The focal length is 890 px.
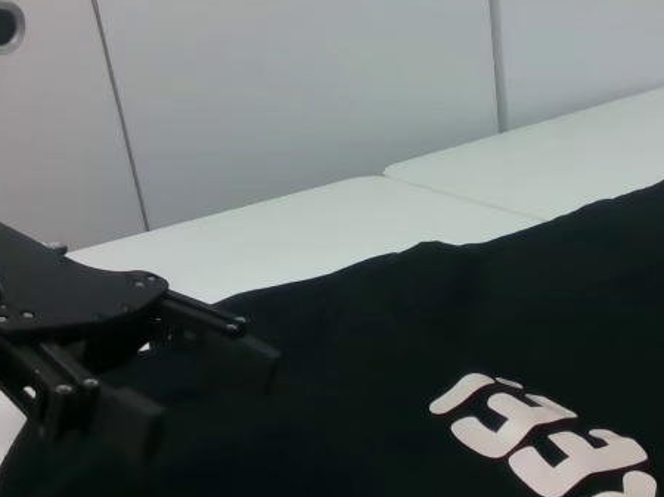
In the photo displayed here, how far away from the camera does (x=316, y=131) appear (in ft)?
2.916

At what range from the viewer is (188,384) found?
1.548 feet

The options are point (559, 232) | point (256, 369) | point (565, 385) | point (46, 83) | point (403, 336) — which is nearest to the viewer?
point (256, 369)

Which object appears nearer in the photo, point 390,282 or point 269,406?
point 269,406

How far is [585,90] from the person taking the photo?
1.014 m

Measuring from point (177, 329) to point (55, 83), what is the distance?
0.479 meters

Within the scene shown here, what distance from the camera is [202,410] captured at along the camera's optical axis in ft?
1.472

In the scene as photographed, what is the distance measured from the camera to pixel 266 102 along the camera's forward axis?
85.9 centimetres

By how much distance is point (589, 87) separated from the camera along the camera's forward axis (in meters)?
1.016

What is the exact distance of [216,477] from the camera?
39.1cm

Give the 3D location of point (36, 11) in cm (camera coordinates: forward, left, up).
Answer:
(75.6, 24.1, 19.5)

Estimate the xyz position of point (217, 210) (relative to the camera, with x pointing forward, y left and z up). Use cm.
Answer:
(87.1, 11.0, 3.7)

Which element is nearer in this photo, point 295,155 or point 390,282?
point 390,282

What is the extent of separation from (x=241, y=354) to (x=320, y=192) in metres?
0.486

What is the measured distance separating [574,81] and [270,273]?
1.729 feet

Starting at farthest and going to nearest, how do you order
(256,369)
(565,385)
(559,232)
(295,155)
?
(295,155), (559,232), (565,385), (256,369)

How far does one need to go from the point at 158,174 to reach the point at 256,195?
0.318 ft

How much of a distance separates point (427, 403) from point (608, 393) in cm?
8.5

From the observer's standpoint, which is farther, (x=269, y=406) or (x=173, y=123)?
(x=173, y=123)

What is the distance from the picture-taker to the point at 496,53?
94.9cm

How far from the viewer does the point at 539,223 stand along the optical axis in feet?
2.179

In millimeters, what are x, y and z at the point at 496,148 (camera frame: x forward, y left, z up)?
(902, -168, 103)

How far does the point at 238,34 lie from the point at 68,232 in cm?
23.4
